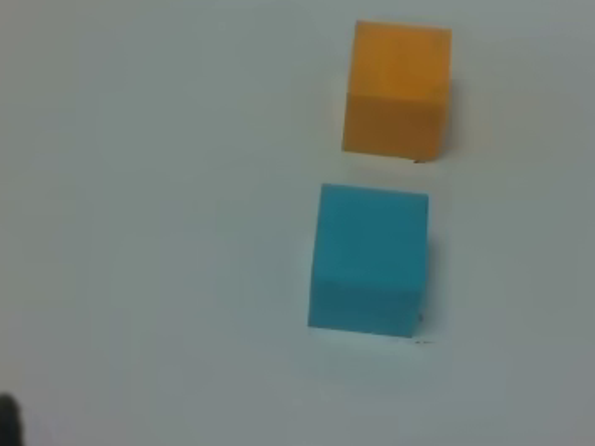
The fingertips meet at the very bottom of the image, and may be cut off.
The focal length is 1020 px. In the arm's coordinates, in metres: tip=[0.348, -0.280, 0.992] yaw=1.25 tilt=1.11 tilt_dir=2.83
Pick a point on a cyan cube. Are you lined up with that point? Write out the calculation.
Cyan cube: pixel (370, 256)
Where the gripper would land if lowered vertically: below the picture
Gap right in the picture ≈ 0.031 m
Gap up in the picture ≈ 0.160 m
Picture right, in the arm's axes = (cos(yaw), sin(yaw)) = (cos(1.25), sin(1.25)) = (0.315, 0.949)
Picture up, in the arm's axes = (-sin(yaw), cos(yaw)) = (-0.949, 0.315)
Move = gap right × picture right + gap up × picture up = 0.031 × (0.315, 0.949) + 0.160 × (-0.949, 0.315) = (-0.142, 0.080) m
Goal = tip + move = (0.348, -0.280) + (-0.142, 0.080) = (0.206, -0.200) m
Distance to move = √((-0.142)² + 0.080²) = 0.163 m
Lined up (within 0.02 m)? 0.163 ≥ 0.02, so no
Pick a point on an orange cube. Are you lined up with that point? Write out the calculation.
Orange cube: pixel (399, 86)
Where the gripper would land if lowered vertically: below the picture
Gap right in the picture ≈ 0.048 m
Gap up in the picture ≈ 0.240 m
Picture right, in the arm's axes = (cos(yaw), sin(yaw)) = (cos(1.25), sin(1.25)) = (0.315, 0.949)
Picture up, in the arm's axes = (-sin(yaw), cos(yaw)) = (-0.949, 0.315)
Move = gap right × picture right + gap up × picture up = 0.048 × (0.315, 0.949) + 0.240 × (-0.949, 0.315) = (-0.213, 0.121) m
Goal = tip + move = (0.348, -0.280) + (-0.213, 0.121) = (0.135, -0.159) m
Distance to move = √((-0.213)² + 0.121²) = 0.245 m
Lined up (within 0.02 m)? 0.245 ≥ 0.02, so no
